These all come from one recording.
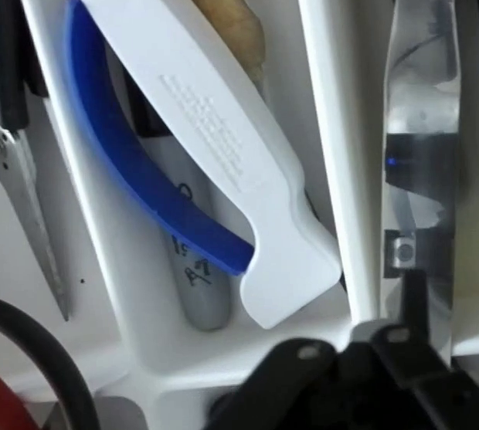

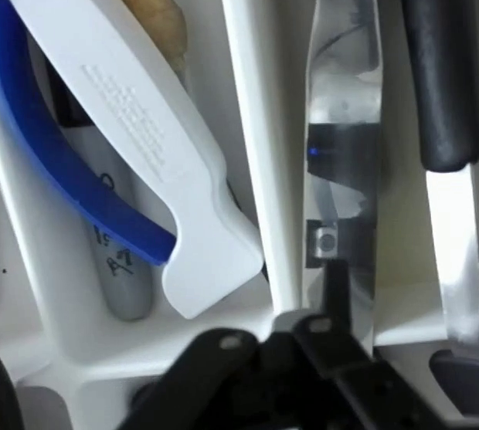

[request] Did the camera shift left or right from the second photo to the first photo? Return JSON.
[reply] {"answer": "left"}
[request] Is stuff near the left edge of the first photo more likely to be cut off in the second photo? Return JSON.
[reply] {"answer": "yes"}
